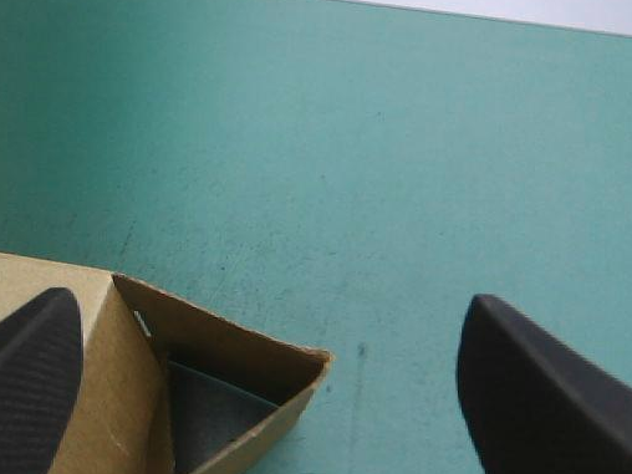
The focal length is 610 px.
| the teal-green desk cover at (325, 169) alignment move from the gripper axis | 5.0 cm to the right; 11.4 cm down. |
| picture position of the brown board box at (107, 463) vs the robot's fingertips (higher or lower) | Lower. |
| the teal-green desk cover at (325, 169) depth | 53.4 cm. |
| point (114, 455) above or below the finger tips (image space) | Below. |
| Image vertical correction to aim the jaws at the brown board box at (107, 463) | Down. |
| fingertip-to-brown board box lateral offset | 8.0 cm to the left. |
